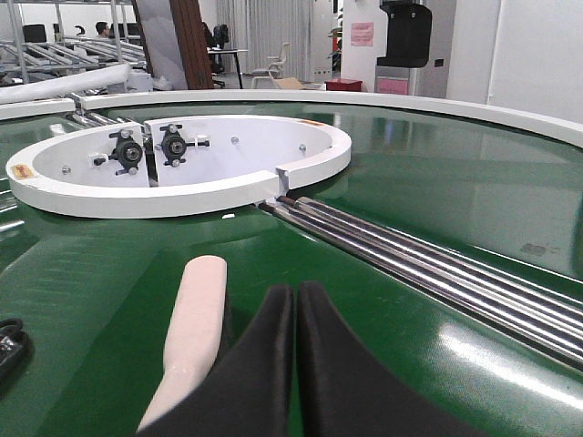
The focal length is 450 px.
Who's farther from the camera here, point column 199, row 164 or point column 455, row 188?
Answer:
point column 199, row 164
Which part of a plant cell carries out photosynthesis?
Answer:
The chloroplast
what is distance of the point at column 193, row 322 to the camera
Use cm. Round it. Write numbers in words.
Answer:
thirty-one centimetres
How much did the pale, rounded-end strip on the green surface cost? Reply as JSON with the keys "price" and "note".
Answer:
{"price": null, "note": "The photo doesn't show what it cost."}
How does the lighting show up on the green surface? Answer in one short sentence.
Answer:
The light is bright and leaves soft, pale reflections on the glossy green surface.
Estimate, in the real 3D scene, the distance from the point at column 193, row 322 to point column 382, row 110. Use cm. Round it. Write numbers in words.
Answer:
one hundred twenty-four centimetres
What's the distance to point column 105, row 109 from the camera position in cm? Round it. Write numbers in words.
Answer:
one hundred fifty-one centimetres
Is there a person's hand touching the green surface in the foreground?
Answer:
No, there isn't.
